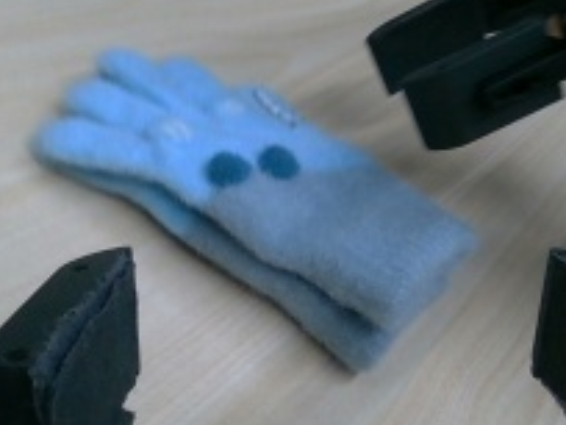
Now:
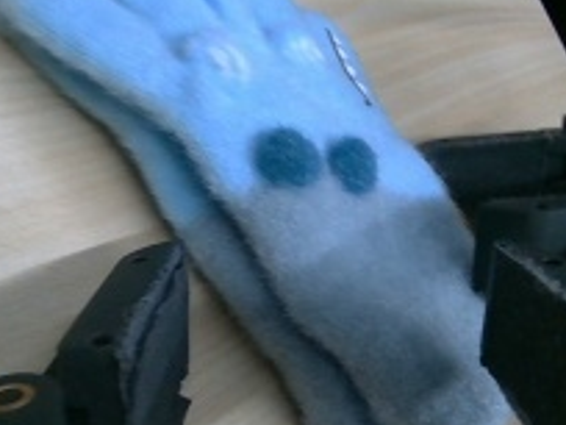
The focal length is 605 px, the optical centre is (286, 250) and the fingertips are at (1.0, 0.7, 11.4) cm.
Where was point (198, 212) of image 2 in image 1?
[187, 221]
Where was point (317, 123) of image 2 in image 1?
[246, 145]
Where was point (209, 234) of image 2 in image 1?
[199, 231]
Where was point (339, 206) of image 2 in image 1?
[276, 187]
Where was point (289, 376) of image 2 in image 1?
[282, 301]
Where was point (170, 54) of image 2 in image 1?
[141, 140]
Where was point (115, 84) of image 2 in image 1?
[115, 168]
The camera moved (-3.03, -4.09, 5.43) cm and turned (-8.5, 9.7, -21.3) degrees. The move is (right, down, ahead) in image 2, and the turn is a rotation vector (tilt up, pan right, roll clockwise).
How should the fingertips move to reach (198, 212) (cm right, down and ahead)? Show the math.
Same point in image 1: (187, 221)
Lens distortion: small
With the camera's turn undone = (187, 221) rotated by (8.5, -9.7, 21.3) degrees = (112, 72)
Parallax in y = 72 - 212 = -140 px
Pixels from centre = 72 - 250 = -178 px
Depth = (focal length × move down - pixels from centre × move ahead) / parallax = (605 × (-4.09) - (-178) × 5.43) / (-140) = (-2474.45 - (-966.54)) / (-140) = -1507.91 / (-140) = 10.8 cm
Right of the camera = (x - centre x) × depth / focal length = (198 - 286) × 10.8 / 605 = -1.6 cm
Down from the camera = (y - centre y) × depth / focal length = (212 - 250) × 10.8 / 605 = -0.7 cm
From the fingertips = (right, down, depth) - fingertips = (-1.6, -0.7, 10.8) - (1.0, 0.7, 11.4) = (-2.6, -1.4, -0.6) cm
Between the fingers? maybe
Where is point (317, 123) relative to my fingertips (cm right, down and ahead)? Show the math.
Same point in image 1: (246, 145)
Lens distortion: small
With the camera's turn undone = (246, 145) rotated by (8.5, -9.7, 21.3) degrees = (201, 21)
Parallax in x = 201 - 317 = -116 px
Pixels from centre = 201 - 286 = -85 px
Depth = (focal length × move right - pixels from centre × move ahead) / parallax = (605 × (-3.03) - (-85) × 5.43) / (-116) = (-1833.15 - (-461.55)) / (-116) = -1371.6 / (-116) = 11.8 cm
Right of the camera = (x - centre x) × depth / focal length = (317 - 286) × 11.8 / 605 = 0.6 cm
Down from the camera = (y - centre y) × depth / focal length = (123 - 250) × 11.8 / 605 = -2.5 cm
From the fingertips = (right, down, depth) - fingertips = (0.6, -2.5, 11.8) - (1.0, 0.7, 11.4) = (-0.4, -3.2, 0.4) cm
Between the fingers? no
